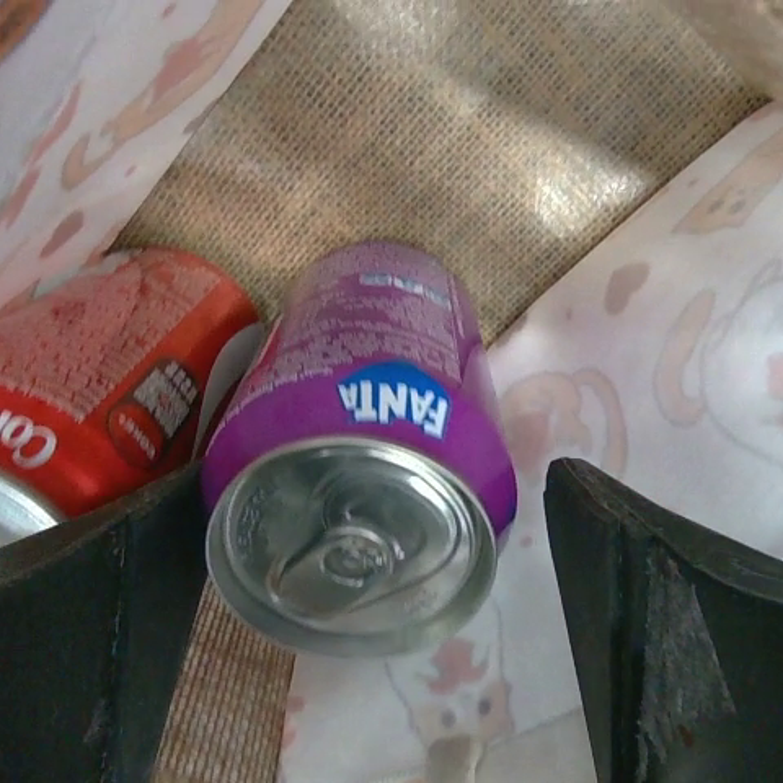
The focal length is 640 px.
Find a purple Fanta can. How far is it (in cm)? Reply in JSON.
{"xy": [358, 473], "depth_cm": 10.8}
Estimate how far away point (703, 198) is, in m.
0.159
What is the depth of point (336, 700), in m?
0.159
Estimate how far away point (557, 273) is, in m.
0.206
